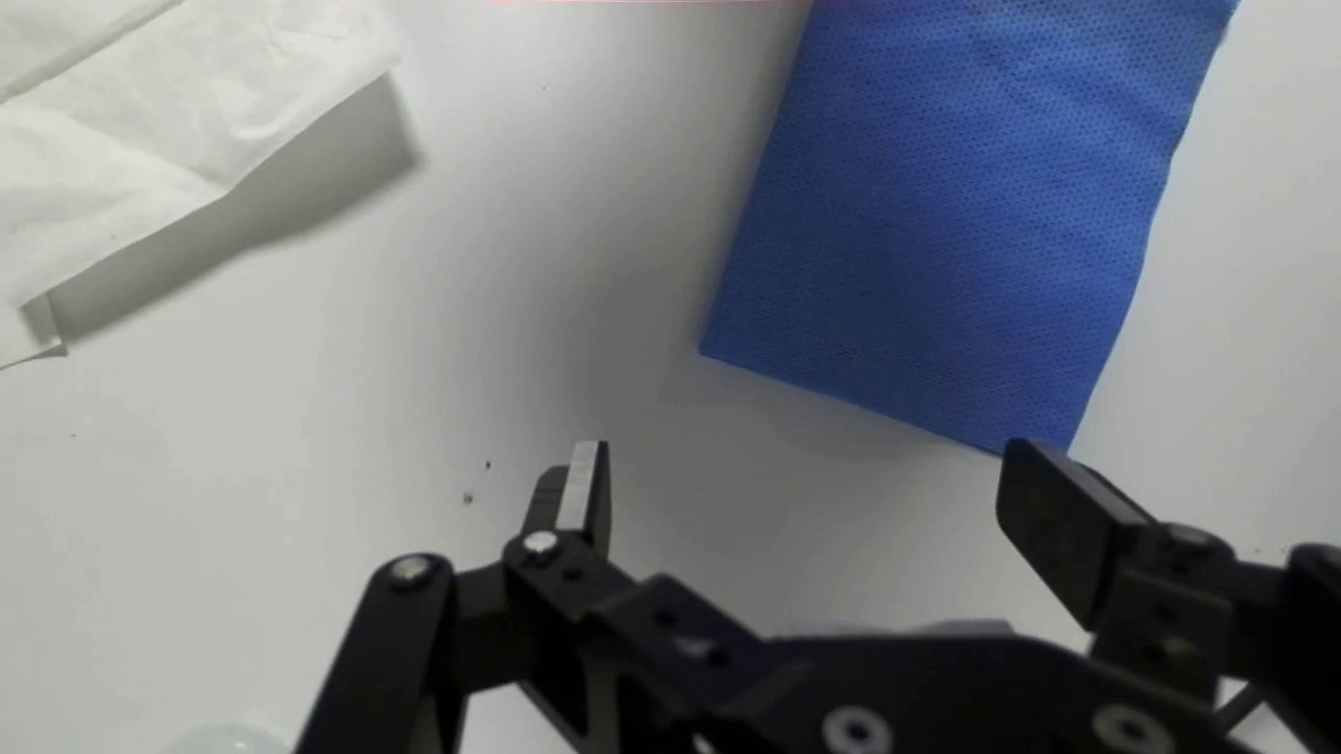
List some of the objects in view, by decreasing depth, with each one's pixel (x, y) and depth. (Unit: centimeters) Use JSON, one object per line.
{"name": "blue cloth", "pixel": [944, 228], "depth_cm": 35.4}
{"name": "white paper tissue", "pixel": [121, 120], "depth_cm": 31.4}

